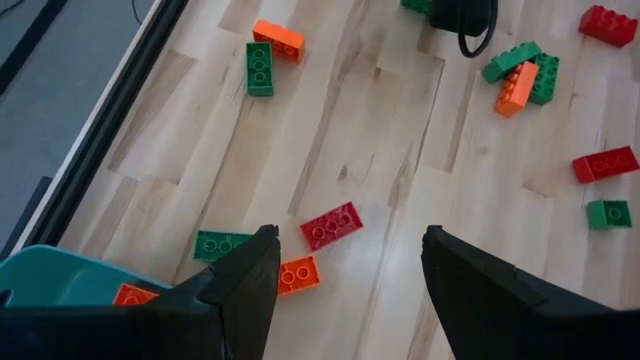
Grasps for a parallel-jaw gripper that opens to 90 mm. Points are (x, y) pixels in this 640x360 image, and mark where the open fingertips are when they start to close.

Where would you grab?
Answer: [[486, 59], [516, 119]]

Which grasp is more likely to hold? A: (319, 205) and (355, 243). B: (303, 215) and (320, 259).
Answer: A

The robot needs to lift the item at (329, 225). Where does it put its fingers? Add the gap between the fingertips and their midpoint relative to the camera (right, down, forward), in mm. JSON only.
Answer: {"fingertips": [[320, 207], [341, 249]], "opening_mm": 54, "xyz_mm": [9, 51, 371]}

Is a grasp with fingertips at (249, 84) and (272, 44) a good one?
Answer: No

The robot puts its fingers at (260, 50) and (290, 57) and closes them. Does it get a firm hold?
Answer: No

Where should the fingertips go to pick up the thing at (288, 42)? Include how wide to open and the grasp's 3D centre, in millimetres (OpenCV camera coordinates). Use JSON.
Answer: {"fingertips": [[238, 55], [284, 73]], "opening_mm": 65, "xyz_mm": [-79, -152, 414]}

